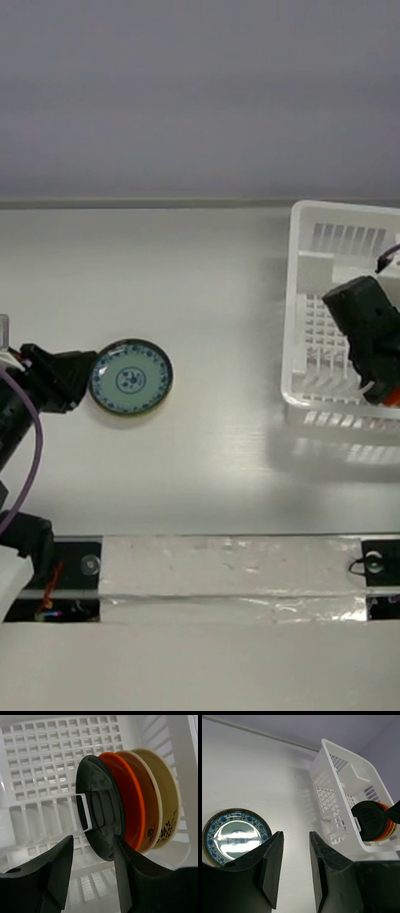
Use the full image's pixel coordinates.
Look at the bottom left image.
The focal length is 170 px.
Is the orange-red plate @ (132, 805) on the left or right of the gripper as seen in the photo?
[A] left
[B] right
B
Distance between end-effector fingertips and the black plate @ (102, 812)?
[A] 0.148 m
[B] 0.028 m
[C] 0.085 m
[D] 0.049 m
C
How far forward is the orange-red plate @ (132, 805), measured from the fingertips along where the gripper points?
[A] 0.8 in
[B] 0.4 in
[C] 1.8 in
C
